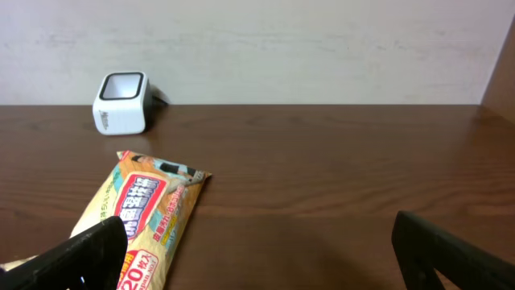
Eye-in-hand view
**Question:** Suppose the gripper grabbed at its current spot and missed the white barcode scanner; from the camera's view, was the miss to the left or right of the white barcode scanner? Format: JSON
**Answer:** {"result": "right"}

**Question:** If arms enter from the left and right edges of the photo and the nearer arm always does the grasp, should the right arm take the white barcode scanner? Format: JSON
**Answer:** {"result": "no"}

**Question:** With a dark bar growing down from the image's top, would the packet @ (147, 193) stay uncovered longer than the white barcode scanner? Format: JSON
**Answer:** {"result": "yes"}

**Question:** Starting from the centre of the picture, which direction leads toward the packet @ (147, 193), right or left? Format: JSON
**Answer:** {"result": "left"}

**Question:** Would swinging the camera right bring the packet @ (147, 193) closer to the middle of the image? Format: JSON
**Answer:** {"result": "no"}

